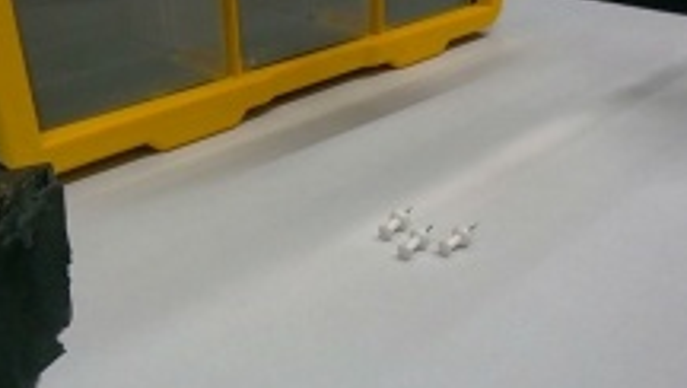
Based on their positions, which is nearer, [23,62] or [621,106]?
[23,62]

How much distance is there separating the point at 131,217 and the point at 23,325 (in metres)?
0.230

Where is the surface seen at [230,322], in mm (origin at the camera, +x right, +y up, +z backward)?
(-39, -45, -243)

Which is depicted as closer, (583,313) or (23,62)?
(583,313)

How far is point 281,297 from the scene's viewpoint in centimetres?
25.6

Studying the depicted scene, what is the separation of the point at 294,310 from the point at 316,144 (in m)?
0.142

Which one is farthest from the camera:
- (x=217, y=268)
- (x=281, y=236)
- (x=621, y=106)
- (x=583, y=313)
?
(x=621, y=106)

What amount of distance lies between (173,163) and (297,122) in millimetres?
81

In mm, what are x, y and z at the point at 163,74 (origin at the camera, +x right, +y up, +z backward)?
(-95, 63, -362)

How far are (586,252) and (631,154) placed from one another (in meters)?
0.106

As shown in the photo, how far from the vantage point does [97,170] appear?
343mm

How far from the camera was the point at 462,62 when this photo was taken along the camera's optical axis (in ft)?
1.624

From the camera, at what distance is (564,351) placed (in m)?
0.231

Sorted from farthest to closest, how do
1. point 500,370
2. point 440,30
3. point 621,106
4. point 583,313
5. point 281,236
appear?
point 440,30 > point 621,106 > point 281,236 > point 583,313 > point 500,370

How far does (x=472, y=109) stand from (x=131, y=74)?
0.647 feet

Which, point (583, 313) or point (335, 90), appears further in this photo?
point (335, 90)

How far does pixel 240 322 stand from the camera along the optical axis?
0.796 feet

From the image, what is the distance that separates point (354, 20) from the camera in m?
0.451

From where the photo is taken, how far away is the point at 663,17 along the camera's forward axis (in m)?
0.601

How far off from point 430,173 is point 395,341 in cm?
12.7

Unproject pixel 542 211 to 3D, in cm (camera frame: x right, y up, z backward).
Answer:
(8.9, -0.8, -31.1)

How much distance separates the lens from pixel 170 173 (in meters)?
0.342

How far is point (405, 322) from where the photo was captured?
0.243 metres
